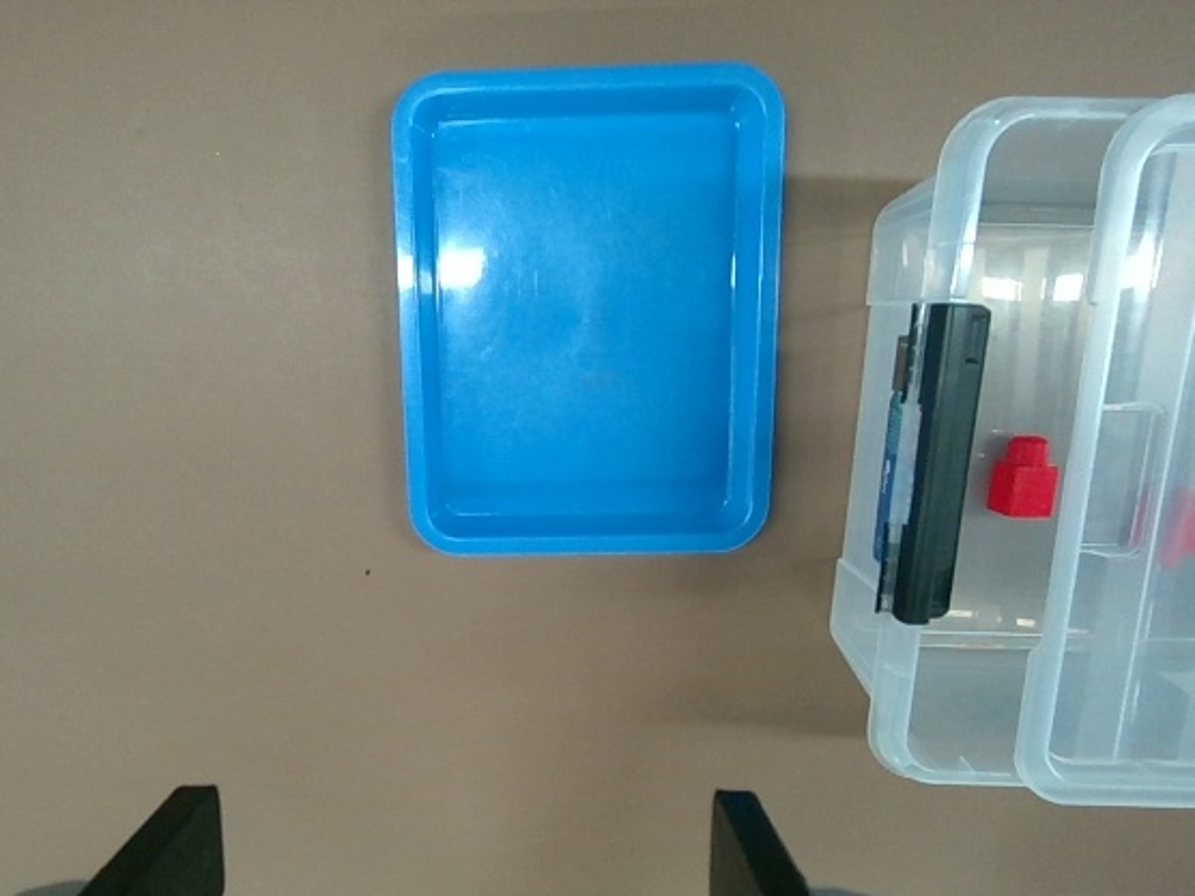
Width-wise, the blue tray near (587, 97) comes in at 10.5 in.
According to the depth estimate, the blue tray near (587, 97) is 22.1 in from the camera.
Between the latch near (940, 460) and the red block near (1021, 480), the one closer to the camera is the latch.
